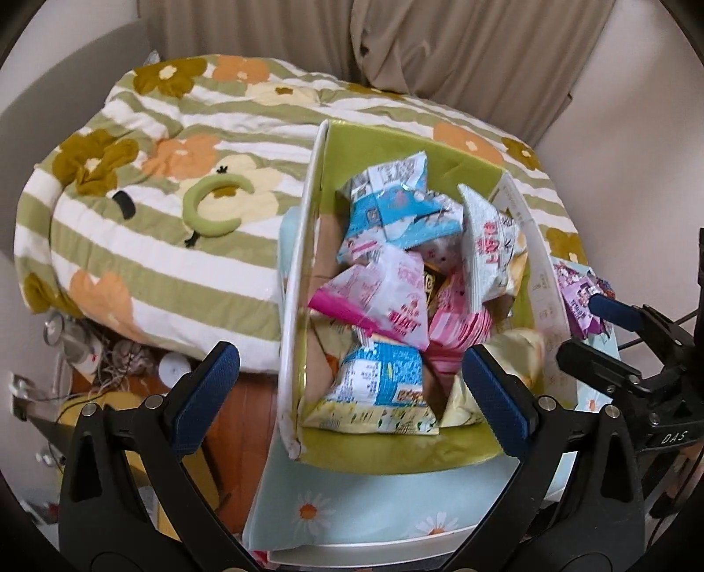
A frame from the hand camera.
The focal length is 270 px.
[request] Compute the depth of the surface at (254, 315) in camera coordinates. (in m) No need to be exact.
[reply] approximately 0.49m
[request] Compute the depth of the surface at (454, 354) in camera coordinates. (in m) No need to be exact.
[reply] approximately 0.22m
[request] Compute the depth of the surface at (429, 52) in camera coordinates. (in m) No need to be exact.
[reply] approximately 0.84m
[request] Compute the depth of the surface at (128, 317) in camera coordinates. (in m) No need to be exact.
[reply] approximately 0.45m
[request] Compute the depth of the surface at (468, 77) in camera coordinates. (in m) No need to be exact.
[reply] approximately 0.94m
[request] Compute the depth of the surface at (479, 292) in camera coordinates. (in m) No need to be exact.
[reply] approximately 0.22m
